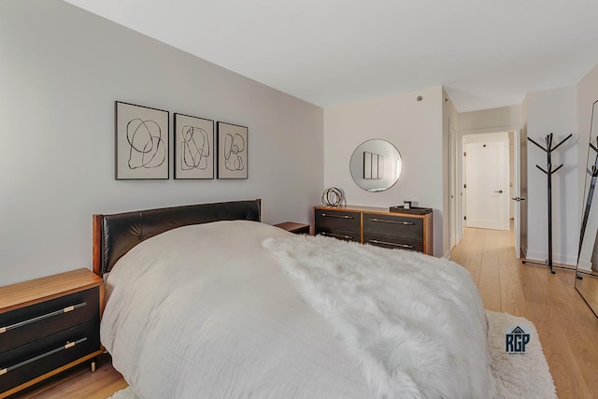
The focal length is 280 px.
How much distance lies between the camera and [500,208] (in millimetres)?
6348

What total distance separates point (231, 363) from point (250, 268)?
2.13 feet

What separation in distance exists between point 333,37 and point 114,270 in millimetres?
2455

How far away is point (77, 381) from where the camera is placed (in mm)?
1699

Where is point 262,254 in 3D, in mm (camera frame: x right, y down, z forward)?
(-258, 386, 1962)

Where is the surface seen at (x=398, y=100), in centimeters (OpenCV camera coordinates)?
(137, -136, 385)

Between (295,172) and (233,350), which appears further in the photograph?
(295,172)

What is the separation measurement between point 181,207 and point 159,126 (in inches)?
28.1

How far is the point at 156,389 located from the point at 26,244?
1.32 m

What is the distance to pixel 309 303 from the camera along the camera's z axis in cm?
131

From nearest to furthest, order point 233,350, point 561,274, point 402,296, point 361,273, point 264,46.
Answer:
point 233,350 → point 402,296 → point 361,273 → point 264,46 → point 561,274

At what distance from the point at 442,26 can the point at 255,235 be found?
2.21 meters

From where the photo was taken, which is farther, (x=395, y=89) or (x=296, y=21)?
(x=395, y=89)

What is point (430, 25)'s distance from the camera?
217cm

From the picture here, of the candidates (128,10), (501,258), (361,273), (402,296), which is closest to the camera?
(402,296)

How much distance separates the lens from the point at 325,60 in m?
2.78

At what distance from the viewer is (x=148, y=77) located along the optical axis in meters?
2.33

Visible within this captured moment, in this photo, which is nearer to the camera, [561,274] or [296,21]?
[296,21]

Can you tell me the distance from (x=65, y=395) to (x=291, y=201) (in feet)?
9.27

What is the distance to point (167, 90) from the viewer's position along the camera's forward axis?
8.07 ft

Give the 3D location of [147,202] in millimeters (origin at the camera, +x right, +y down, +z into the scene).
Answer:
(-1269, 23, 2342)

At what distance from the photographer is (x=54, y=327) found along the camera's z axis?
159 cm

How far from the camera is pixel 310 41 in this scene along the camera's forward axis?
2400 mm
